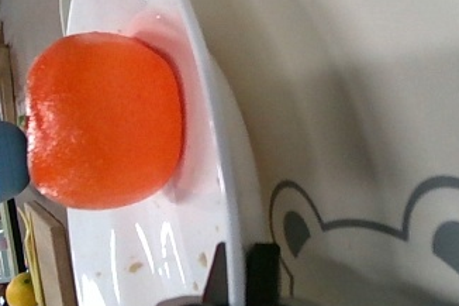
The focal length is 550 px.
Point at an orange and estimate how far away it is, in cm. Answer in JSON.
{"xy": [103, 93], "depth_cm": 20.1}
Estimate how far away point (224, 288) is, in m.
0.132
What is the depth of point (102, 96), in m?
0.200
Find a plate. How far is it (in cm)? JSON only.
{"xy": [144, 253], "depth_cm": 26.5}
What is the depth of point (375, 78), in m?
0.133
